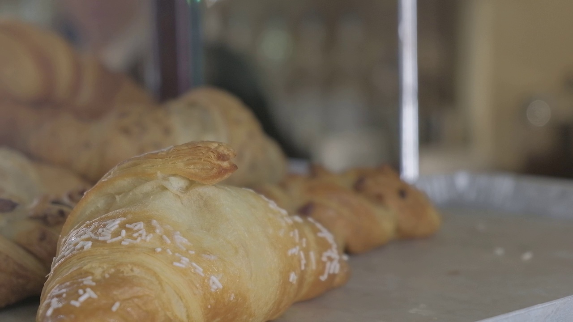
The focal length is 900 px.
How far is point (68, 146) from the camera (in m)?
0.518
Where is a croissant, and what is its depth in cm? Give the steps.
Pixel: (186, 247)
Opposite edges: (57, 252), (337, 247)
Size in the image = √((337 − 57)² + (252 − 247)²) = 280 px
Actual size ≈ 11.2 cm
Depth = focal length × actual size ÷ size in the image = 900 × 11.2 ÷ 280 = 36.0 cm
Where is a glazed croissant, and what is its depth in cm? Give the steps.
Pixel: (358, 205)
Opposite edges: (257, 188), (440, 220)
Size in the image = √((440 − 257)² + (220 − 188)²) = 186 px
Actual size ≈ 10.8 cm
Depth = focal length × actual size ÷ size in the image = 900 × 10.8 ÷ 186 = 52.3 cm
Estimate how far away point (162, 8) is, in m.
0.593
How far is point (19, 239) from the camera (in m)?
0.407
